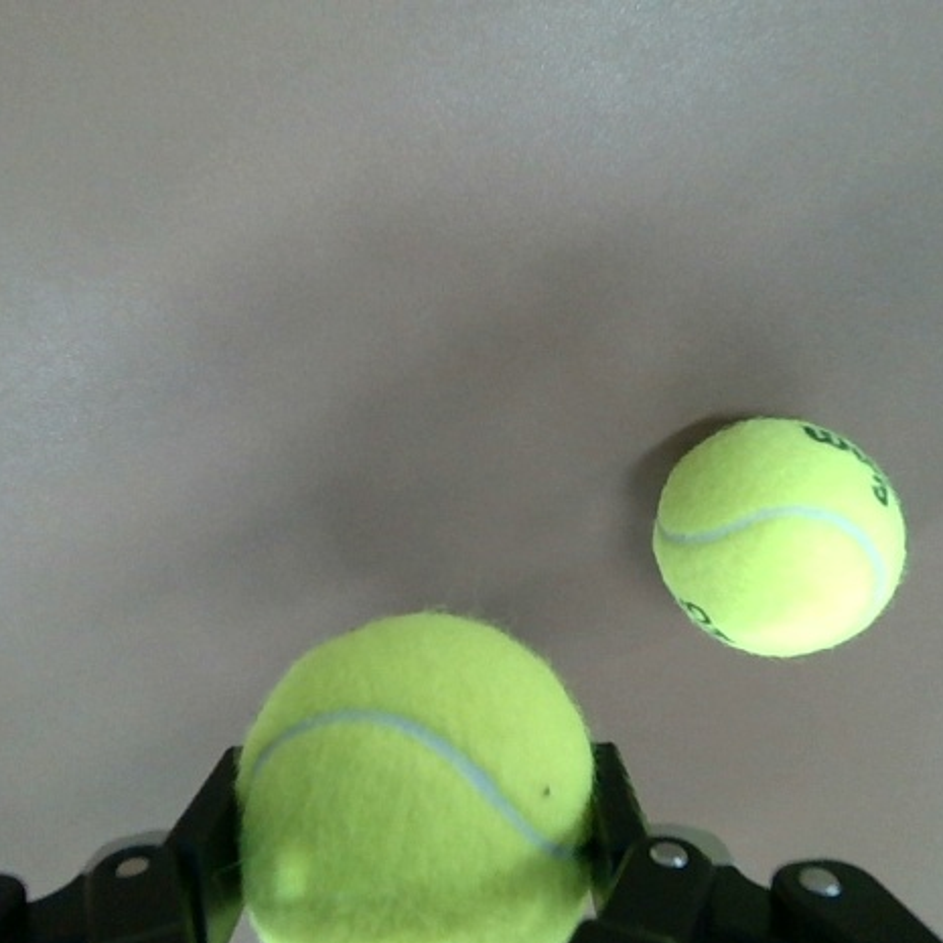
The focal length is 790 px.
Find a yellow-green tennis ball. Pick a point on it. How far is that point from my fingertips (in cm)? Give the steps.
Where the fingertips would meet: at (421, 775), depth ≈ 16.4 cm
Yellow-green tennis ball: at (416, 761), depth ≈ 12.2 cm
Ahead = object depth - fingertip depth = 12.2 - 16.4 = -4.2 cm
Right of the fingertips ≈ 0.2 cm
Down from the fingertips ≈ -1.8 cm
Straight-line distance = √(ahead² + right² + down²) = √((-4.2)² + 0.2² + (-1.8)²) = 4.6 cm
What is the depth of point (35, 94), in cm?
22.4
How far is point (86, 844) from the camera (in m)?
0.354
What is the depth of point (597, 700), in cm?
29.4
